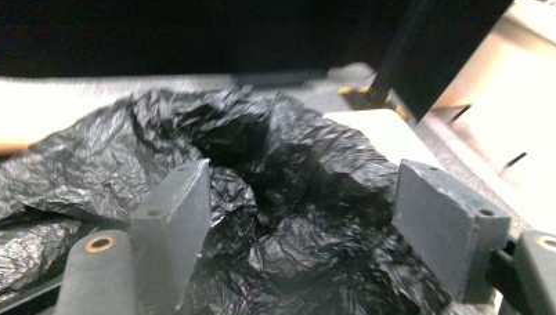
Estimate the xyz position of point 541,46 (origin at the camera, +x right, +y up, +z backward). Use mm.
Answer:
(1188, 502, -1360)

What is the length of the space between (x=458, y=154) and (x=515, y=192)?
0.331 metres

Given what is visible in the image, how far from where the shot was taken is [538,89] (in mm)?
1387

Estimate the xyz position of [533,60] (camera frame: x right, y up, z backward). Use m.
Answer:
(1.180, 0.451, -1.392)

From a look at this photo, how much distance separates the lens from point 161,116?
7.74 inches

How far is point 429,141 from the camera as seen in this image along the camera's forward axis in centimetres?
176.5

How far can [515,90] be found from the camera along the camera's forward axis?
4.832ft

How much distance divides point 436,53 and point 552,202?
1.022m

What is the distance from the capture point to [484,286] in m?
0.071

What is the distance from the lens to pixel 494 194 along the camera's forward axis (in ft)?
5.089

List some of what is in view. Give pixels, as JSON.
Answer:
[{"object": "wrinkled black film", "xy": [293, 223]}]

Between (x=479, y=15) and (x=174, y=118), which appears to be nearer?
(x=174, y=118)

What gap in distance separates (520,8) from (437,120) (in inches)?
27.67

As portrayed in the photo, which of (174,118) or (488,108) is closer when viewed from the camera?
(174,118)

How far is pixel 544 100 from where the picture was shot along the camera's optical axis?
1.372m

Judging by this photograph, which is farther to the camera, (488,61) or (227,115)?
(488,61)

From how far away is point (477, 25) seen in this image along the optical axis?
1.242 m

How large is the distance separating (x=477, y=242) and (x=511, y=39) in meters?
1.861
